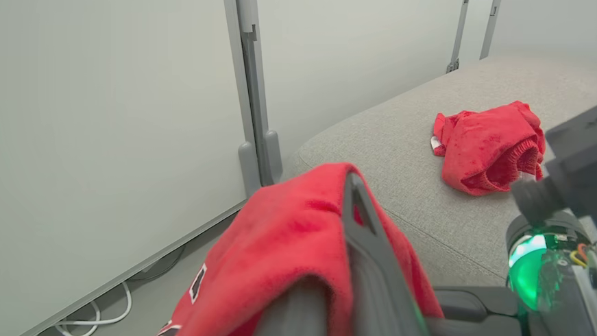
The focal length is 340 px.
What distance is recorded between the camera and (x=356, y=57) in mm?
999

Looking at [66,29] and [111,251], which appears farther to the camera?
[111,251]

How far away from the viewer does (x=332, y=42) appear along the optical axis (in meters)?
0.903

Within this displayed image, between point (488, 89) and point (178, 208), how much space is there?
74.7 centimetres

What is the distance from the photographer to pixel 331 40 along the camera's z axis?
0.897 metres

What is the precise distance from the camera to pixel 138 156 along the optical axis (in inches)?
26.40

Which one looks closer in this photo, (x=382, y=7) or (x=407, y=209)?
(x=407, y=209)

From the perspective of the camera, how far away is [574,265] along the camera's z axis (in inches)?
4.99

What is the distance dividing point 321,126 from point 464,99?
1.460 ft

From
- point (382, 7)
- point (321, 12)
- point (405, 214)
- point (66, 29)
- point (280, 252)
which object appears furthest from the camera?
point (382, 7)

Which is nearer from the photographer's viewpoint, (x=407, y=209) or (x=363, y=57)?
(x=407, y=209)

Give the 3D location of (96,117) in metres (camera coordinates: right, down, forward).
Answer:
(-0.332, -0.084, 0.598)

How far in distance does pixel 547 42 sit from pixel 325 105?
36.17 inches

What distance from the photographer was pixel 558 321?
110mm

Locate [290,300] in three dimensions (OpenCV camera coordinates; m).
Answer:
(-0.001, 0.026, 0.067)

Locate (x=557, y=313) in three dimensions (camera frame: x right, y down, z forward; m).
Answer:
(0.098, 0.056, 0.113)

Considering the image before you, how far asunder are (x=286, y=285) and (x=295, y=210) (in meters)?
0.021

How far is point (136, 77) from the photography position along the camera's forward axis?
615 mm

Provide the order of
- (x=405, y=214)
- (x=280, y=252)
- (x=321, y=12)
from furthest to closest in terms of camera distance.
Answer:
(x=321, y=12)
(x=405, y=214)
(x=280, y=252)

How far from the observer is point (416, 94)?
74.2 centimetres

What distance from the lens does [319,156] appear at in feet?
1.872

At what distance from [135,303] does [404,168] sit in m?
0.651

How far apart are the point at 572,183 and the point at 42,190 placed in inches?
27.42
